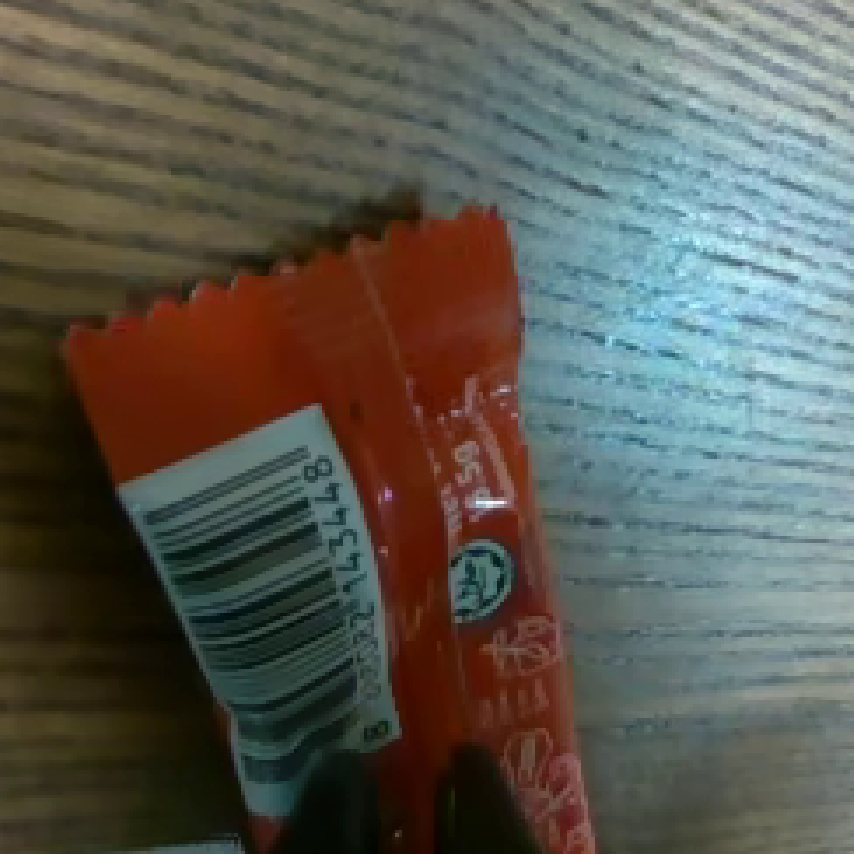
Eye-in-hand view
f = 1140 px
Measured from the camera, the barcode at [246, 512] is 3 in away.
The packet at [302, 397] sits 3 in from the camera.
